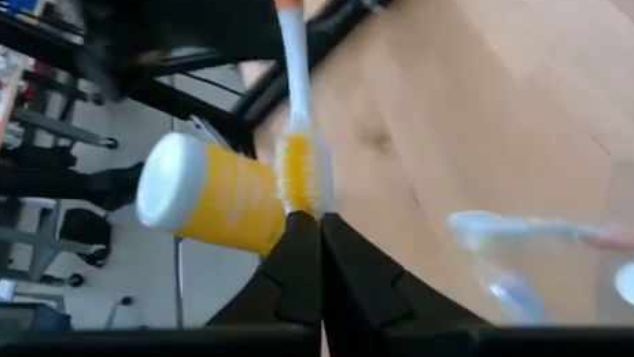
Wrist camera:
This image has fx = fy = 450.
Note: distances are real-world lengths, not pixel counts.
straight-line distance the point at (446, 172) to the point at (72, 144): 438.3 cm
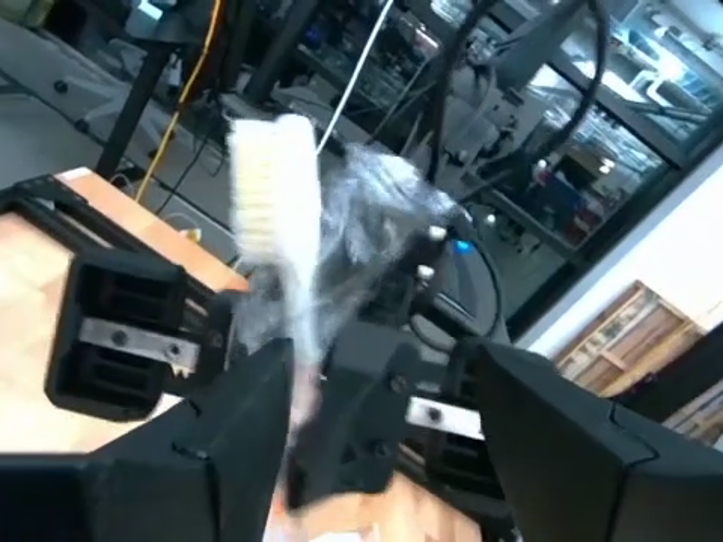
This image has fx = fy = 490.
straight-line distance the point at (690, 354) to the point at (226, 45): 241.8 cm
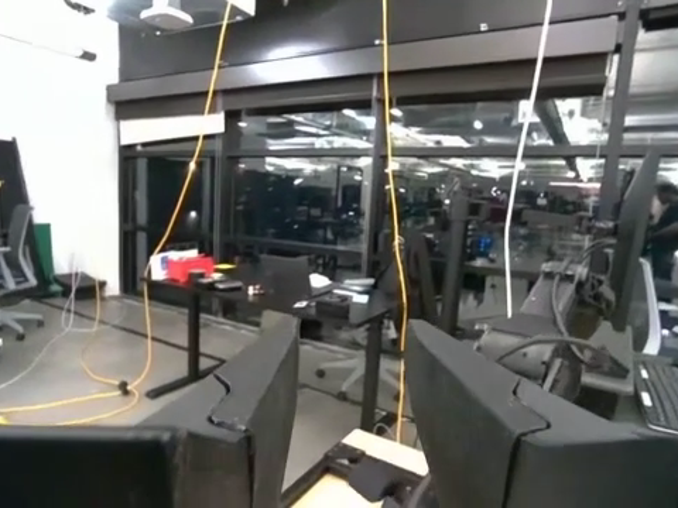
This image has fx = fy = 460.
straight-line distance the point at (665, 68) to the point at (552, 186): 93.7 cm
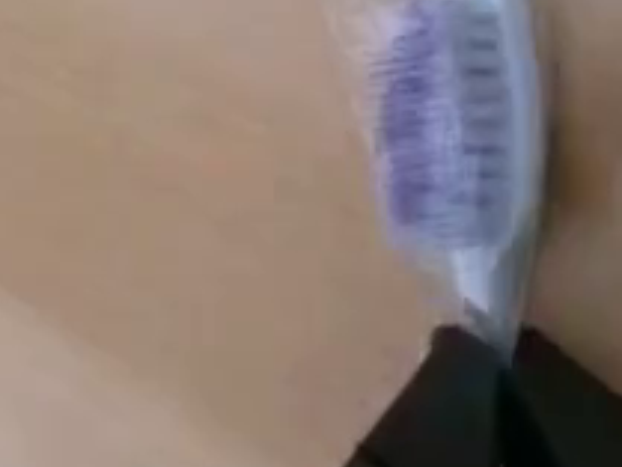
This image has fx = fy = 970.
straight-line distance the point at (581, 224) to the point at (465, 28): 2.3 cm
